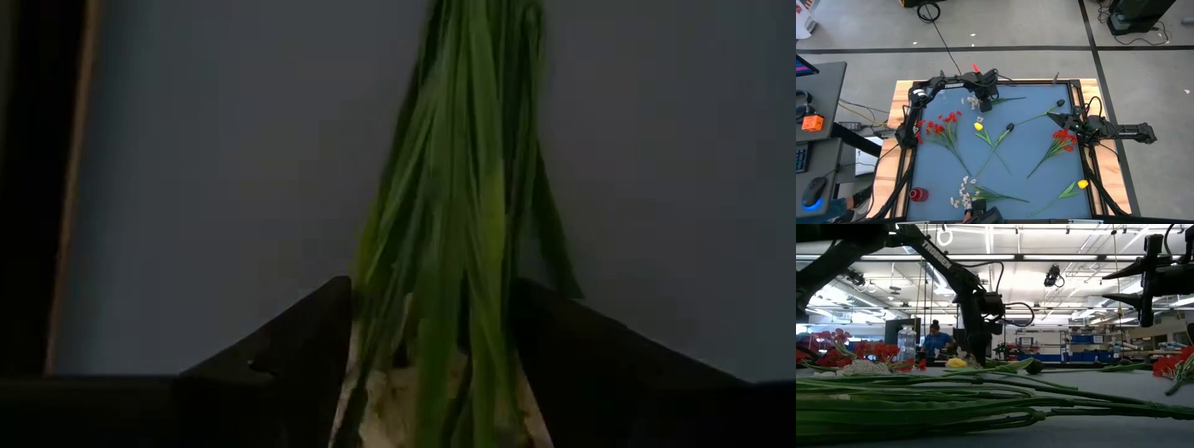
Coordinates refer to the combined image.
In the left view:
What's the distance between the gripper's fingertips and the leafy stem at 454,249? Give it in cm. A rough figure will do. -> 2 centimeters
